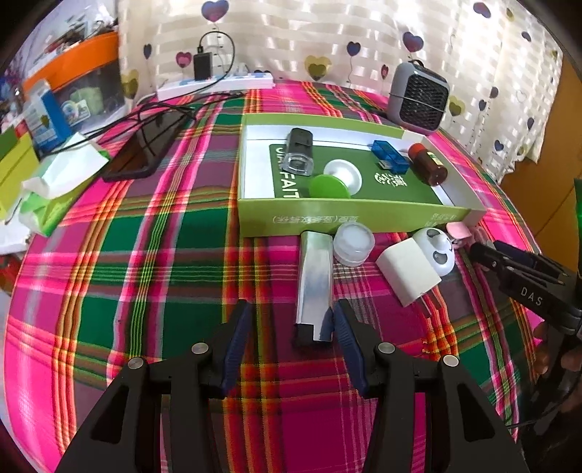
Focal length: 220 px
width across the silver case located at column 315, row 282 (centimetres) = 2
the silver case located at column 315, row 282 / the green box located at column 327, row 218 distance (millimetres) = 44
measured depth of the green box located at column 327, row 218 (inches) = 6
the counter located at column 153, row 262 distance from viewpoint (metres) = 0.14
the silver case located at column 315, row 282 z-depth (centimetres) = 13
